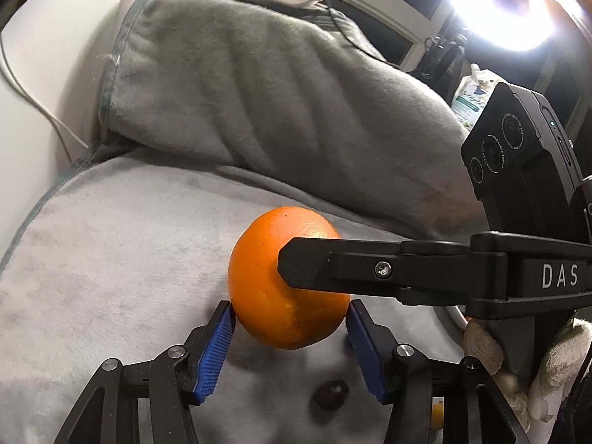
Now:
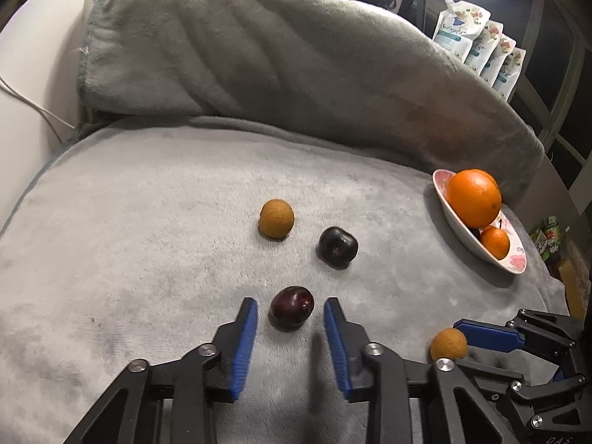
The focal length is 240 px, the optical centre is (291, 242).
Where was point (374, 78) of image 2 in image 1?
[407, 161]
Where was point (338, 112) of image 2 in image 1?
[365, 188]
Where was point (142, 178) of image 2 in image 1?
[173, 242]
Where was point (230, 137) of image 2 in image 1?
[259, 198]
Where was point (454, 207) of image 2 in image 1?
hidden
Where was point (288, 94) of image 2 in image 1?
[323, 164]
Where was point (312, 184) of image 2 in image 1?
hidden
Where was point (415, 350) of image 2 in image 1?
hidden
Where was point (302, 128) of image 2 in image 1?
[326, 196]
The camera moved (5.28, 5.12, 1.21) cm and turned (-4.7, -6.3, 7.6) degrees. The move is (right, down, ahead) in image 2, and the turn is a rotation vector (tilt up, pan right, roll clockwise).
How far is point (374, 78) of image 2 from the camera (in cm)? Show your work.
Match in image 1: (407, 161)
Lens distortion: too large to triangulate
Depth by eye ~ 20.9 cm
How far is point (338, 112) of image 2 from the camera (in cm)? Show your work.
Match in image 1: (365, 188)
Lens distortion: too large to triangulate
Depth by eye ~ 24.6 cm
